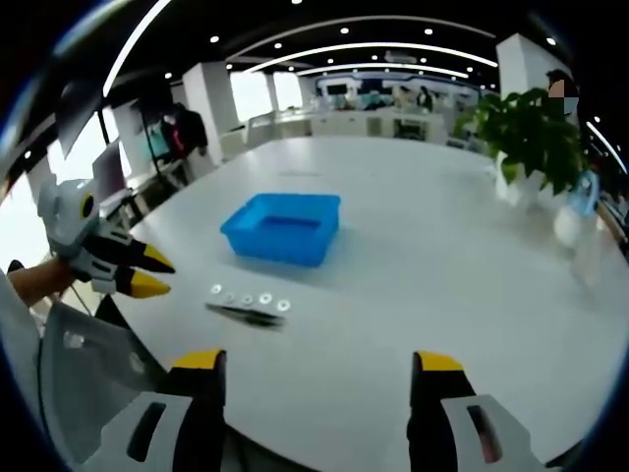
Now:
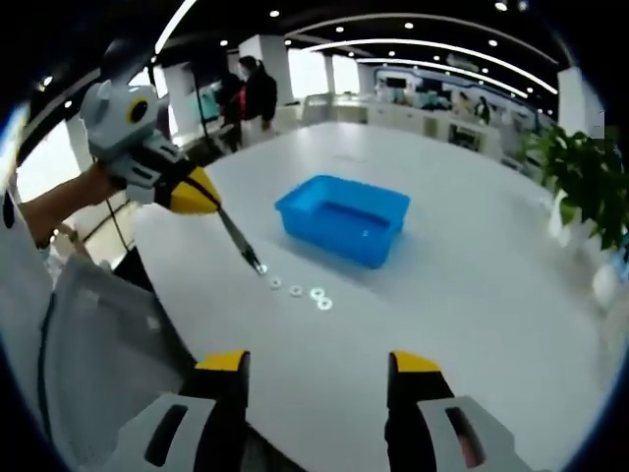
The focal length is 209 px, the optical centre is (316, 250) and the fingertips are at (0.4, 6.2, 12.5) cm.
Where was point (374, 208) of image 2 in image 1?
[308, 214]
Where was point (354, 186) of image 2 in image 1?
[289, 198]
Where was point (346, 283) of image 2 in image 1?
[293, 285]
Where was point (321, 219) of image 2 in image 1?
[264, 233]
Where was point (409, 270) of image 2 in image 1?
[352, 262]
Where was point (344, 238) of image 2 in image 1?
[285, 246]
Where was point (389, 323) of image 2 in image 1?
[338, 311]
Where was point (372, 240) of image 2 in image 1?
[310, 242]
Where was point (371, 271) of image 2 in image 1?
[315, 270]
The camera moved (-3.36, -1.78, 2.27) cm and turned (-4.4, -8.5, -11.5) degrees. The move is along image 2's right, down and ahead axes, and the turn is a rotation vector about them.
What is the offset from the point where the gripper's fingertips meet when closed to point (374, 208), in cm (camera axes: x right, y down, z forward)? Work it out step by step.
Same point in image 1: (308, 214)
Lens distortion: too large to triangulate
Depth ≈ 32.8 cm
Right of the camera ≈ 9.5 cm
Down from the camera ≈ -6.8 cm
From the fingertips = (right, down, depth) - fingertips = (9.5, -6.8, 32.8) - (0.4, 6.2, 12.5) = (9.1, -13.0, 20.3) cm
Would the fingertips close on that exact spot? no
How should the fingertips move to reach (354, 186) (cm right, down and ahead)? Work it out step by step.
Same point in image 1: (289, 198)
Lens distortion: too large to triangulate
Depth ≈ 32.9 cm
Right of the camera ≈ 6.2 cm
Down from the camera ≈ -10.5 cm
From the fingertips = (right, down, depth) - fingertips = (6.2, -10.5, 32.9) - (0.4, 6.2, 12.5) = (5.8, -16.7, 20.4) cm
Would the fingertips close on that exact spot? no
